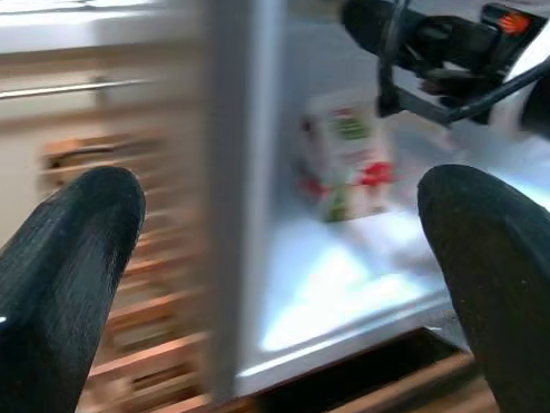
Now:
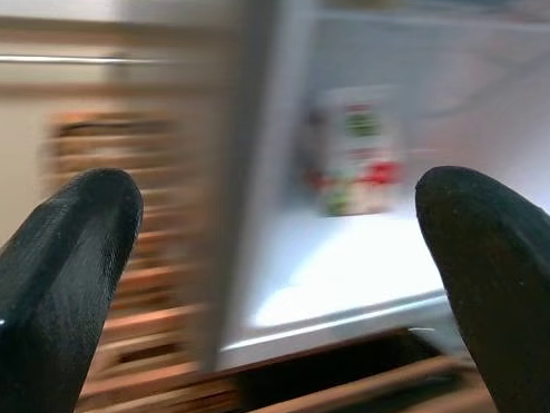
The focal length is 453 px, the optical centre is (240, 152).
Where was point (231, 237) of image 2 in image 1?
[234, 264]
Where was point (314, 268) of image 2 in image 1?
[320, 279]
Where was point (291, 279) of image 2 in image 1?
[298, 293]
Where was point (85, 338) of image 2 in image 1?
on the gripper
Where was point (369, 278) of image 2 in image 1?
[375, 282]
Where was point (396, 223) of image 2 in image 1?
[396, 221]
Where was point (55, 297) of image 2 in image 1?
on the gripper
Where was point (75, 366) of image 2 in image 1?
on the gripper
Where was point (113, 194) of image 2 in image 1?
on the gripper
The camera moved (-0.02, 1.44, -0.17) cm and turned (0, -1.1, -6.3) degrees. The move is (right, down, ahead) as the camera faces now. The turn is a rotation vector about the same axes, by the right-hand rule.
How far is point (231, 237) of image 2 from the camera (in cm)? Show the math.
Match in image 1: (234, 264)
Lens distortion: small
Without the rotation = (234, 264) rotated by (0, 1.1, 6.3) degrees = (230, 263)
Shift in y = 263 − 237 = 26 px
Pixels from centre = 263 − 152 = 111 px
Depth = (focal length × move down − pixels from centre × move ahead) ÷ shift = (453 × 1.44 − 111 × (-0.17)) ÷ 26 = (652.32 − (-18.87)) ÷ 26 = 671.19 ÷ 26 = 25.8 cm
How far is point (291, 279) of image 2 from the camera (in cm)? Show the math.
Match in image 1: (298, 293)
Lens distortion: small
Without the rotation = (298, 293) rotated by (0, 1.1, 6.3) degrees = (291, 299)
Shift in y = 299 − 279 = 20 px
Pixels from centre = 299 − 152 = 147 px
Depth = (focal length × move down − pixels from centre × move ahead) ÷ shift = (453 × 1.44 − 147 × (-0.17)) ÷ 20 = (652.32 − (-24.99)) ÷ 20 = 677.31 ÷ 20 = 33.9 cm
